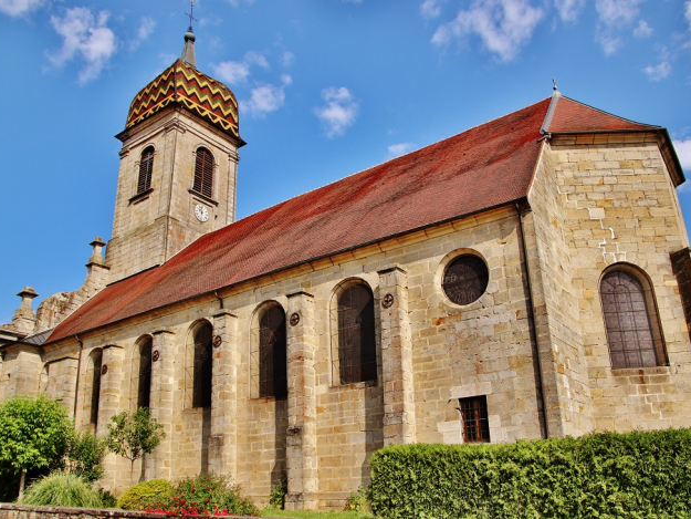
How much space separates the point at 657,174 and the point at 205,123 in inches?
878

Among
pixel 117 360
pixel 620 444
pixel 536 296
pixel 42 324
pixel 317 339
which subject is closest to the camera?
pixel 620 444

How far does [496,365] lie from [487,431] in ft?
4.45

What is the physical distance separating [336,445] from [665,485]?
801 centimetres

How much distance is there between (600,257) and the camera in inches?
598

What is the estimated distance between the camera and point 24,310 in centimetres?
2744

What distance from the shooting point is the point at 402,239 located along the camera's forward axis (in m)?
15.7

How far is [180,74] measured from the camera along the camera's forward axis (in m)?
31.7

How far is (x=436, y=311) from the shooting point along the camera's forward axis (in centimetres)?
1471

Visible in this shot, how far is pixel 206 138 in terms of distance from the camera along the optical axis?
3188 cm

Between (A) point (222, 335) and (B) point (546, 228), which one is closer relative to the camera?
(B) point (546, 228)

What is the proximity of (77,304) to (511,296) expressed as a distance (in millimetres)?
21719

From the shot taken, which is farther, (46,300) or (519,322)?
(46,300)

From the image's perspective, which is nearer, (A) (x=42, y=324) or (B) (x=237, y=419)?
(B) (x=237, y=419)

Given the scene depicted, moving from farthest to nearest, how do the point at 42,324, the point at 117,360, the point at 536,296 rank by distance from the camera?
the point at 42,324 > the point at 117,360 > the point at 536,296

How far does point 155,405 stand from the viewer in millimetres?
19520

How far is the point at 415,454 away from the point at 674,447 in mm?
4062

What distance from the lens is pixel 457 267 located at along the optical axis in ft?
49.2

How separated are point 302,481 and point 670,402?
8381 millimetres

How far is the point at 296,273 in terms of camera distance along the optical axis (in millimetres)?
17719

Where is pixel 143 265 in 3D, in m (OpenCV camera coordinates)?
(-9.03, 0.25, 28.68)

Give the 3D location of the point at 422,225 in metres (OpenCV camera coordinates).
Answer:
(1.86, -0.83, 15.39)

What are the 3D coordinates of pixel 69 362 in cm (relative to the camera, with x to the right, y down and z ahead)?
(-1024, 381, 2384)
